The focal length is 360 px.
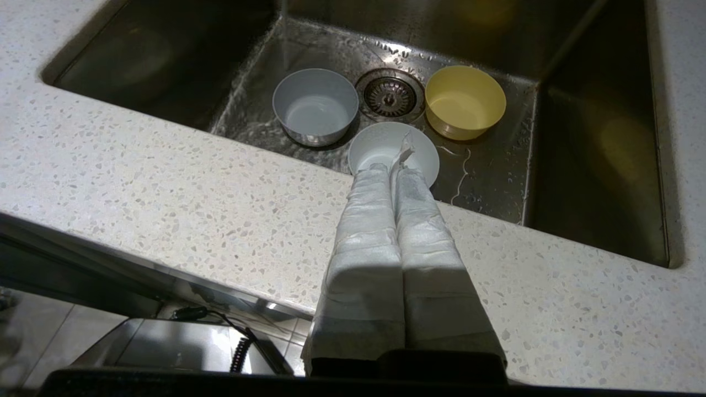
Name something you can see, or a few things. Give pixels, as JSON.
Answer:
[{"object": "white bowl", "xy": [377, 144]}, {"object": "speckled counter", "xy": [166, 187]}]

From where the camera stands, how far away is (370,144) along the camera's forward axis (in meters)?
0.51
